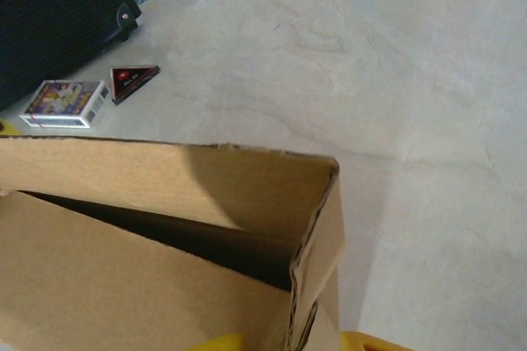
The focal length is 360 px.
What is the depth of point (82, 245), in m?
0.12
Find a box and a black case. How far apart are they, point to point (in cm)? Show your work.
Box: pixel (63, 103), depth ≈ 40.6 cm
Black case: pixel (49, 36), depth ≈ 41.8 cm
Difference across the image ≈ 8.7 cm
Depth difference = 41.8 - 40.6 = 1.2 cm
Total distance = √(difference across the image² + depth difference²) = √(8.7² + 1.2²) = 8.8 cm
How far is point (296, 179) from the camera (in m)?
0.08
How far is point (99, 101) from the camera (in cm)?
41.1
